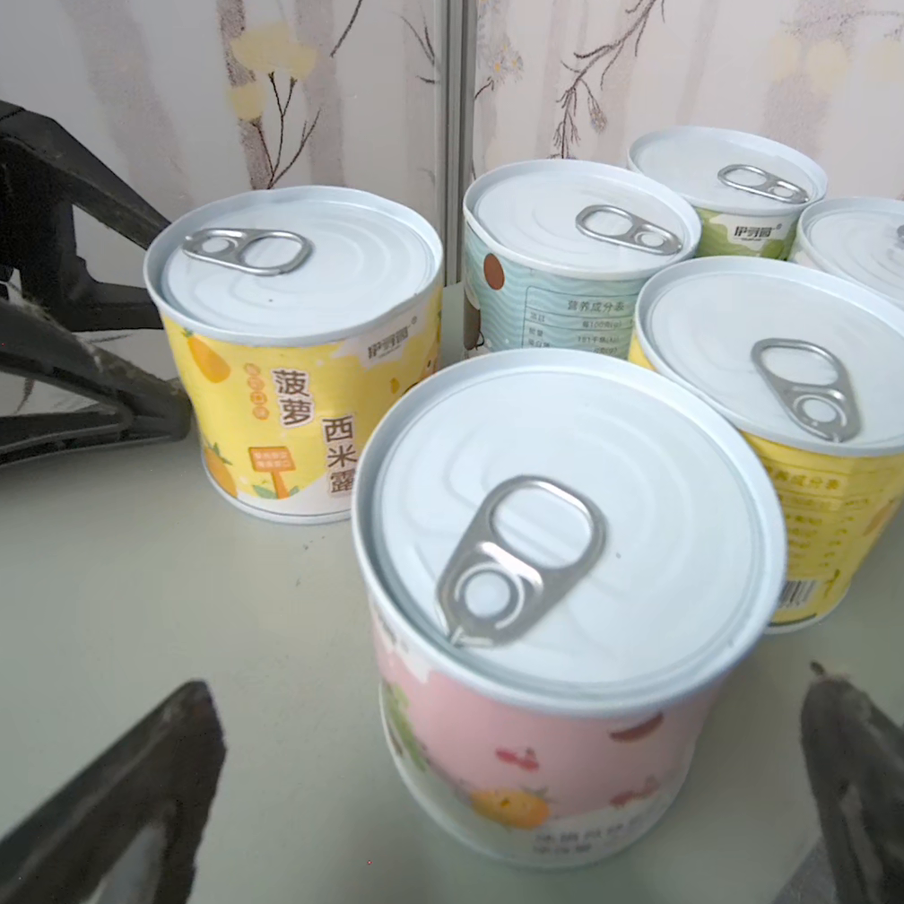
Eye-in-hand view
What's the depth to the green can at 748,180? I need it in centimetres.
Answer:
It's 23.1 centimetres away.
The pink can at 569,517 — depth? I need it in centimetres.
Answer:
Somewhere near 10.7 centimetres.
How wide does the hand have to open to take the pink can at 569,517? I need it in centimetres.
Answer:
Roughly 6.3 centimetres.
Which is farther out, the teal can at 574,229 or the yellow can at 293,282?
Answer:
The teal can, by depth.
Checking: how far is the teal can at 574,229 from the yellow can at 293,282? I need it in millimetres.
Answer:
About 86 millimetres.
